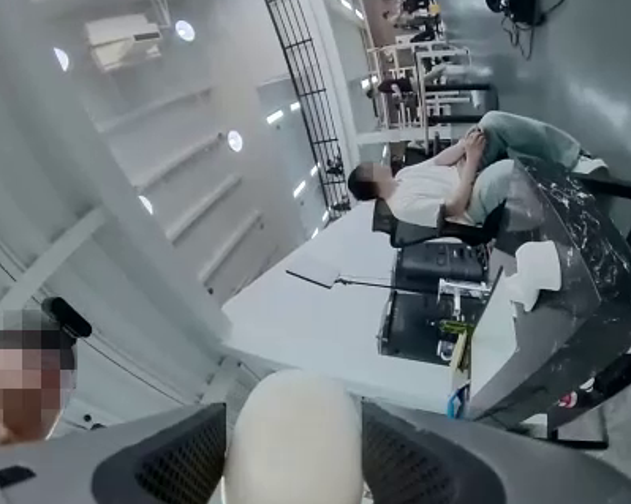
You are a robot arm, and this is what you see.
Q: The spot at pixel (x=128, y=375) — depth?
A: It's roughly 4.4ft from the lens.
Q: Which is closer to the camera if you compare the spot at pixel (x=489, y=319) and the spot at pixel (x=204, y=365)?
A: The spot at pixel (x=489, y=319) is closer.
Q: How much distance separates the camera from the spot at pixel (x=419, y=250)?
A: Looks like 8.6ft.
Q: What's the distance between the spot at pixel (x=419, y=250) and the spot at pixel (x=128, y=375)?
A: They're about 10.0ft apart.
